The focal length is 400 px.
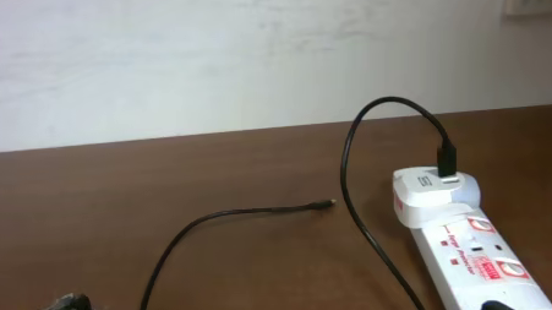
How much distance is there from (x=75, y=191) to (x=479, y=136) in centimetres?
54.8

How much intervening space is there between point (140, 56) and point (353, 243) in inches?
16.17

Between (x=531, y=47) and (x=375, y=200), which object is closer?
(x=375, y=200)

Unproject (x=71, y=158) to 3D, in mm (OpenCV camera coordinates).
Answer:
(-308, 6, 606)

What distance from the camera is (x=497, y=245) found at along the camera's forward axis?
1.032 feet

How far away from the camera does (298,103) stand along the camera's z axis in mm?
621

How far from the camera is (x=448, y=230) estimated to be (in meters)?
0.33

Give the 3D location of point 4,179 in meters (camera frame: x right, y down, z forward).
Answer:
(-0.385, 0.035, 0.569)

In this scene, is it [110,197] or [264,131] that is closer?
[110,197]

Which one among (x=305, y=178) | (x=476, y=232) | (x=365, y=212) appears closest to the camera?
(x=476, y=232)

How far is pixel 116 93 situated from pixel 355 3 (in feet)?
1.23

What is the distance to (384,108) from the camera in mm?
626

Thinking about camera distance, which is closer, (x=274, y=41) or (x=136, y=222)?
(x=136, y=222)

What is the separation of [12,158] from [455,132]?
67.2cm

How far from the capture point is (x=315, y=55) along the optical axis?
586 mm

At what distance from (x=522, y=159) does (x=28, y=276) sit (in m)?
0.56

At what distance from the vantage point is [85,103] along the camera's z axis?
0.62 m

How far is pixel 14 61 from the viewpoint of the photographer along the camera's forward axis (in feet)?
1.93

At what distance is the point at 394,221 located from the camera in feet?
1.31

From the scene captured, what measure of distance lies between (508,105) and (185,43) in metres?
0.51

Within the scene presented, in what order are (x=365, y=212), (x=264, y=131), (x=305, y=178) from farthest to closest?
(x=264, y=131) → (x=305, y=178) → (x=365, y=212)

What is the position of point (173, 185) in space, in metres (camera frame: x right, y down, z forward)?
(-0.130, 0.039, 0.506)

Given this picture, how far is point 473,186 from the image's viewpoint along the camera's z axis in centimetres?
34.8
